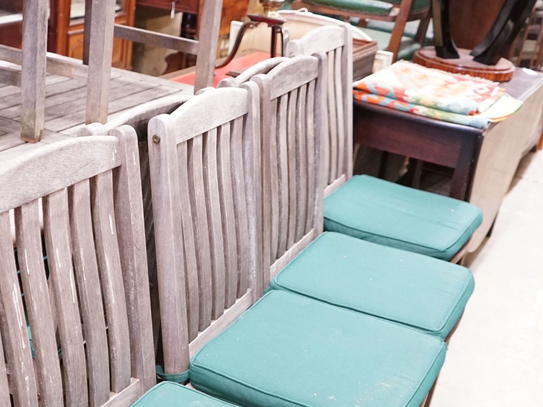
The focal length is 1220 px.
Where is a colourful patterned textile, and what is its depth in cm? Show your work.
Pixel: (435, 94)
Endpoints: (357, 82), (517, 107)
Apparent span = √((517 - 357)² + (107 - 82)²) = 162 px
Actual span ≈ 53.2 cm
Distance from the camera = focal length × actual span / apparent span = 1220 × 53.2 / 162 = 400.6 cm
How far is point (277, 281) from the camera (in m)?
3.00
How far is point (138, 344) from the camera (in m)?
2.46
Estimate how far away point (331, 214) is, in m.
3.42
